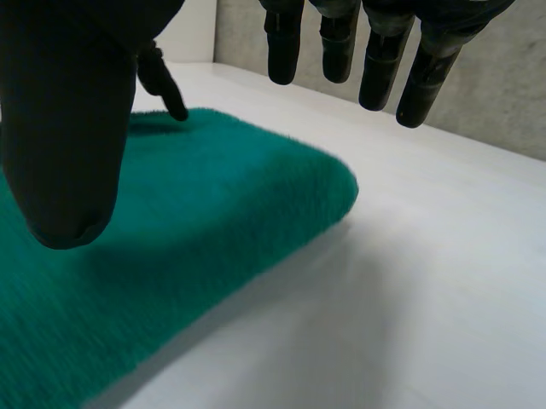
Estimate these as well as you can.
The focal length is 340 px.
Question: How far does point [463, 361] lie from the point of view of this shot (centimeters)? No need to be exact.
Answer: 16 cm.

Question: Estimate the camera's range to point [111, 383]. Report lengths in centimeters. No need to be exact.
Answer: 12 cm.

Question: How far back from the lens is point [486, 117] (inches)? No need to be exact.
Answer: 22 in.

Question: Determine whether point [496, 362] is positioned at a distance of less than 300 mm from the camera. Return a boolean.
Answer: True

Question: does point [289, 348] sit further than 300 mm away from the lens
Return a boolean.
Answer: False

